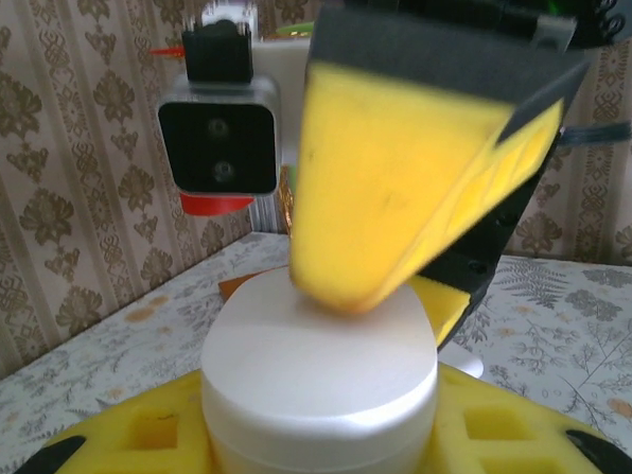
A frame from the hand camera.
depth to the white pebble-shaped plastic charging case near 318,373 (millimetres)	57
the point at 494,297 range from camera (millimetres)	545
range delta the point at 108,338 minus the point at 232,182 (millimetres)	371
the white pebble-shaped plastic charging case near 318,373 to the point at 351,284 straight line (millimetres)	14
the point at 380,274 camera depth (millimetres)	63
depth of the point at 351,284 (millimetres)	64
the point at 110,295 range from camera (millimetres)	608
Euclidean the point at 380,274–the point at 494,297 (millimetres)	538
